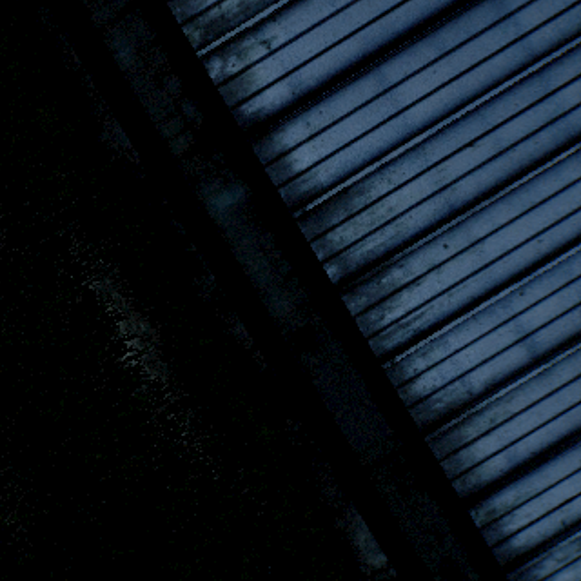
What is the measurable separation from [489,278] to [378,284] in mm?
1849

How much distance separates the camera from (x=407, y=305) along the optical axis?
10.0 metres

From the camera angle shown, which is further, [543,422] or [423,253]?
[543,422]

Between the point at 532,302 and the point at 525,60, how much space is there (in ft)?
12.8

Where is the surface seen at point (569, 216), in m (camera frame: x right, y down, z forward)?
(4.42, -1.25, 10.40)

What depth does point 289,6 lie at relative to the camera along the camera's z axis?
8.91m

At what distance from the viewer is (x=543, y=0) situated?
9.79 m

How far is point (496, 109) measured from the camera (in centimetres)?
988

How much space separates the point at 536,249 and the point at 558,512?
15.0ft

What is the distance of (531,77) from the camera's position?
992 cm

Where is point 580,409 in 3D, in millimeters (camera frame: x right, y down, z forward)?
(4736, 1956, 10947)

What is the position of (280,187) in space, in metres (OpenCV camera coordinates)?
(-0.22, -1.66, 9.29)

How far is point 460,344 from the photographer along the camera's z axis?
10317 millimetres

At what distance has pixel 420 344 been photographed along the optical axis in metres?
10.0

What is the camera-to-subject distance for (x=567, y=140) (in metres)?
10.2

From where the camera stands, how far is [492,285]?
1029 cm

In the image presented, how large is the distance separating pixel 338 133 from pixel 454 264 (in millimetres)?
2874

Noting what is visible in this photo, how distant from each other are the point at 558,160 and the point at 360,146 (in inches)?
129

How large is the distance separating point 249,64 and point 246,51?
20 cm
